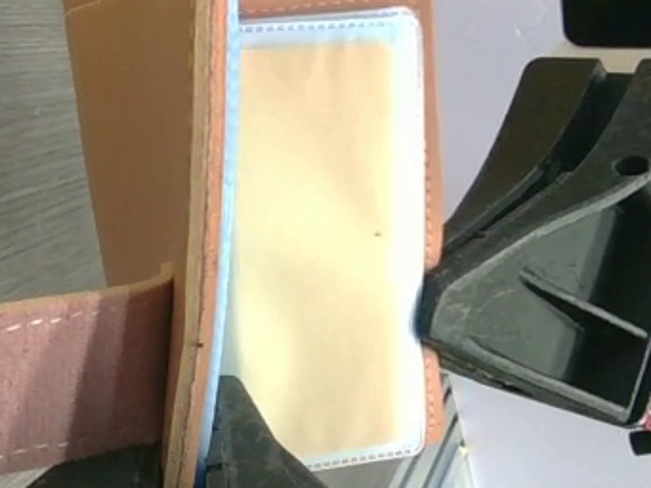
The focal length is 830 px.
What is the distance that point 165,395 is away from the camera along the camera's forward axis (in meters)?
0.100

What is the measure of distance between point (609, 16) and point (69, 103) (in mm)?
206

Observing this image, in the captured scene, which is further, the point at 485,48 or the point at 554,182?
the point at 485,48

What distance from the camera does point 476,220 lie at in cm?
21.4

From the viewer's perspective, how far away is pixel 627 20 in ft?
0.919

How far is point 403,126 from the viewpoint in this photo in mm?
182

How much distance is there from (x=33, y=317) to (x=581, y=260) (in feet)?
0.532

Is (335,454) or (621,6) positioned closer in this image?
(335,454)

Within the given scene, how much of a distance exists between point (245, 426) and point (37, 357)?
0.099 ft

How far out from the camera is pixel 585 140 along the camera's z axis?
9.83 inches

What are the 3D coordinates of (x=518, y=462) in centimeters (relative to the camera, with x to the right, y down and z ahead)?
(18.4, 21.5, 83.4)

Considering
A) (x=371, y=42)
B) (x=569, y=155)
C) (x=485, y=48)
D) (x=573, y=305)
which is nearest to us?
(x=371, y=42)

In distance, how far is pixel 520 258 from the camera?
7.95 inches

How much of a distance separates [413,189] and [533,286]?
0.044m

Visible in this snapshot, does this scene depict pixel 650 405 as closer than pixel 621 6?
Yes

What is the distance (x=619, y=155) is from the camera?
227 mm

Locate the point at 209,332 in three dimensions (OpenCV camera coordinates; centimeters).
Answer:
(-1.4, 1.1, 10.0)

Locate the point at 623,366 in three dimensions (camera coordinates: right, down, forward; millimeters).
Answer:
(76, 32, 226)

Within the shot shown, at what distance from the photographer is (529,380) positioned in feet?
0.684

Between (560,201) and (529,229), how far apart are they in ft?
0.051

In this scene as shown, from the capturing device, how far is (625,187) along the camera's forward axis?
0.217 metres

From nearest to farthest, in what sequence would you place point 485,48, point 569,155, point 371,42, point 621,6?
point 371,42
point 569,155
point 621,6
point 485,48
